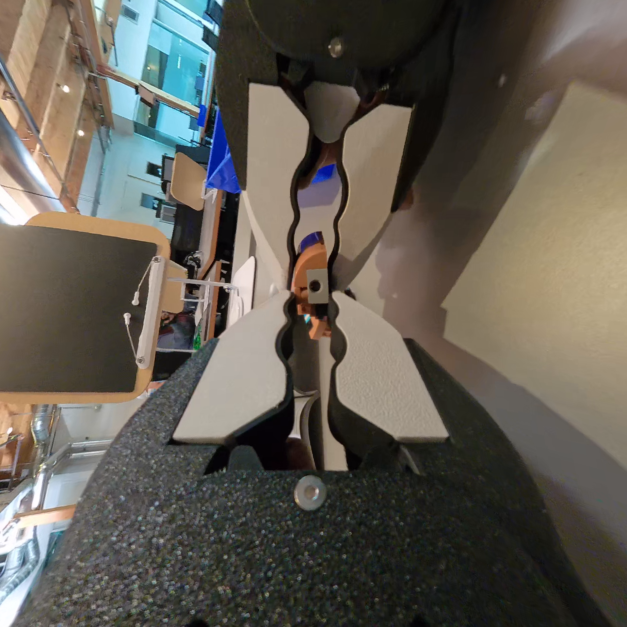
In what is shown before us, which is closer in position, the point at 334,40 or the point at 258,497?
the point at 258,497

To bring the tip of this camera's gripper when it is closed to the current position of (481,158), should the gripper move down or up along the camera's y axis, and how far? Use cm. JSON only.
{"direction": "up", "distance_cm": 7.5}

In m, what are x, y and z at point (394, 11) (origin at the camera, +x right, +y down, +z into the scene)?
(0.029, -0.109, 0.095)

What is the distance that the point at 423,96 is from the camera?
4.23 inches

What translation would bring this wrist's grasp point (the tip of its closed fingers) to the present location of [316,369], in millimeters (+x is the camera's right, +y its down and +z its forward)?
(4, 65, 117)

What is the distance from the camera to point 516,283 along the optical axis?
12.2 cm

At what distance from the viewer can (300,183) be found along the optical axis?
0.157 m

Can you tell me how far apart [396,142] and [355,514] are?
132mm

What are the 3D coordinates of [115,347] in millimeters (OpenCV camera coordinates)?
(-353, 61, 468)

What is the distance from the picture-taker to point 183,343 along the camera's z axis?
213.1 cm

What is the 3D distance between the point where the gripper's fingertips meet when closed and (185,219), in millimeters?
2648

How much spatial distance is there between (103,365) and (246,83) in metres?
0.523

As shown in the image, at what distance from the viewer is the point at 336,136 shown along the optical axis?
135 mm

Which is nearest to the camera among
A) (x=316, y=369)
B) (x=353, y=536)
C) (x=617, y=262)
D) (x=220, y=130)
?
(x=353, y=536)

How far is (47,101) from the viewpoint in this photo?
14.478ft

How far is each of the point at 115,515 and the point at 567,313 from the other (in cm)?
15.5

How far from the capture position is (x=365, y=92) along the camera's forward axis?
0.109 meters

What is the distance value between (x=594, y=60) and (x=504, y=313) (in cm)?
10.8

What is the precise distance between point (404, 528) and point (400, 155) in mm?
129

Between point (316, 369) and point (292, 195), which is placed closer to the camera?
point (292, 195)

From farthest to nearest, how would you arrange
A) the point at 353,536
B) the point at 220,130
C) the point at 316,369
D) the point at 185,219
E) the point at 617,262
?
the point at 185,219, the point at 220,130, the point at 316,369, the point at 617,262, the point at 353,536

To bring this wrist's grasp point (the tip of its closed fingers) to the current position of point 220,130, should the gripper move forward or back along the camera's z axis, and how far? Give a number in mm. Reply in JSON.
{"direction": "forward", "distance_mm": 305}

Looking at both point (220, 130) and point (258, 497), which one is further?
point (220, 130)

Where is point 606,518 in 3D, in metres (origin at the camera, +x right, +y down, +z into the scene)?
(0.099, 0.070, 0.089)

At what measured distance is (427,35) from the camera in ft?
0.320

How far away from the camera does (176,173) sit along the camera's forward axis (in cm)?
174.7

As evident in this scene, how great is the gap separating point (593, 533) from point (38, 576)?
7944 millimetres
